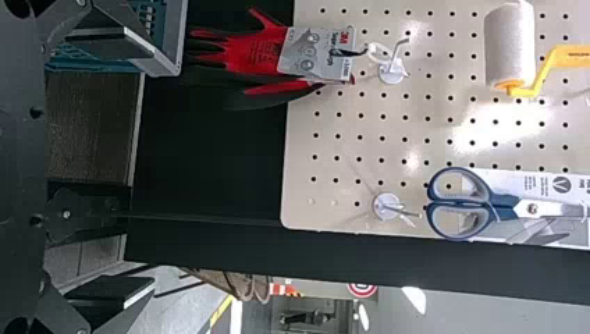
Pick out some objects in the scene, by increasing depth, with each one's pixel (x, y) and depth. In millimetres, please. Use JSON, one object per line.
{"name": "blue-handled scissors", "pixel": [484, 208], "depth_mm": 297}
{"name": "white paint roller", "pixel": [509, 50], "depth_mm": 298}
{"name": "red and black glove", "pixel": [216, 57], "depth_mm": 359}
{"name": "white hook", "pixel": [387, 206], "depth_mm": 382}
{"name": "white hook", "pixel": [393, 71], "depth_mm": 396}
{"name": "white pegboard", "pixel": [347, 146], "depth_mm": 398}

